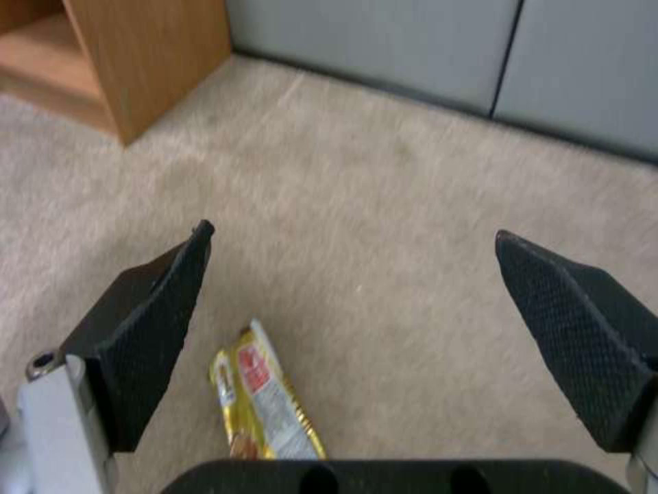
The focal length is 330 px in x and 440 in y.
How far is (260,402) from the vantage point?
0.276 m

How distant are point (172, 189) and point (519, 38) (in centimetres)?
51.6

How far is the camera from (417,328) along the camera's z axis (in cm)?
31.9

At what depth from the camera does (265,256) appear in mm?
378

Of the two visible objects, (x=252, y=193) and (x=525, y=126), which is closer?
(x=252, y=193)

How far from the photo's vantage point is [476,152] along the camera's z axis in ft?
1.557

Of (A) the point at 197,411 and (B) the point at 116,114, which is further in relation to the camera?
(B) the point at 116,114

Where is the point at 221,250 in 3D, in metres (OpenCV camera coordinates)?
(-0.125, 0.002, 0.386)

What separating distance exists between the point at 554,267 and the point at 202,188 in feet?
1.416

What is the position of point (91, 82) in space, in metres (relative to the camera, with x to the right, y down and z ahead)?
(-0.359, -0.187, 0.499)

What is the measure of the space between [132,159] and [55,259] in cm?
15.3

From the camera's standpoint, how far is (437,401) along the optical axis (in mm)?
280

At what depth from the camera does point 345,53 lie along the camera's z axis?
2.018 feet

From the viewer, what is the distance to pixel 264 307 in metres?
0.340

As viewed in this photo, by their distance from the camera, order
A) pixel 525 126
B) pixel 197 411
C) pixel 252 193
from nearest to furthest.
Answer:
pixel 197 411 → pixel 252 193 → pixel 525 126

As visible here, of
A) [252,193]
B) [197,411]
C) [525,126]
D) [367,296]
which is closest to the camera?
[197,411]

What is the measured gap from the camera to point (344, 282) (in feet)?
1.161

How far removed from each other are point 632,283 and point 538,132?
257mm

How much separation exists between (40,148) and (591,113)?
2.749 feet

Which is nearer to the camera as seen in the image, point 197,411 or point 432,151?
point 197,411

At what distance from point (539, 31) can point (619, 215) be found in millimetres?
216

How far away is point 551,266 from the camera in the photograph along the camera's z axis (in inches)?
3.64

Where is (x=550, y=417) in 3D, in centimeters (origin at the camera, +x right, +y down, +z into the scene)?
(18.1, 10.4, 27.0)
